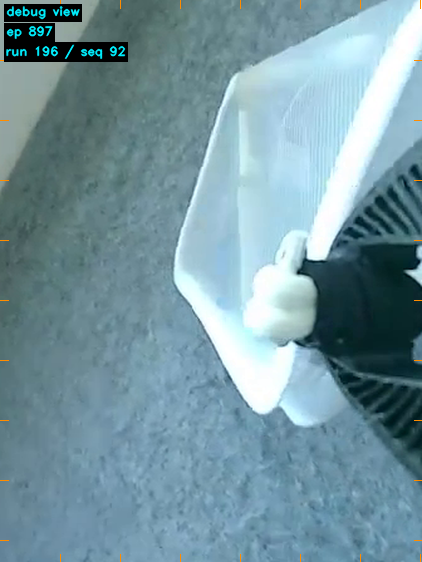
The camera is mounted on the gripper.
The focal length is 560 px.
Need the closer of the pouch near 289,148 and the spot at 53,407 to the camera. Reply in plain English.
The pouch near 289,148, by the look of it.
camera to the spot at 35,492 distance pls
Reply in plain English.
About 15.7 inches from the camera.
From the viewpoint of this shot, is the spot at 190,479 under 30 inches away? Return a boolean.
true
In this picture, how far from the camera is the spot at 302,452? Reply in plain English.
Maybe 10.6 inches.
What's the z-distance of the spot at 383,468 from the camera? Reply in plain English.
Looks like 9.6 inches.
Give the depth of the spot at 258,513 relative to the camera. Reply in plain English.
Maybe 11.0 inches.
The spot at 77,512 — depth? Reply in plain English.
Somewhere near 14.5 inches.
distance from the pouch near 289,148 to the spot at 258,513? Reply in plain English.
Looks like 7.2 inches.
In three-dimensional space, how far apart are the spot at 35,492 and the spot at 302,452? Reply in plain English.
About 8.6 inches.
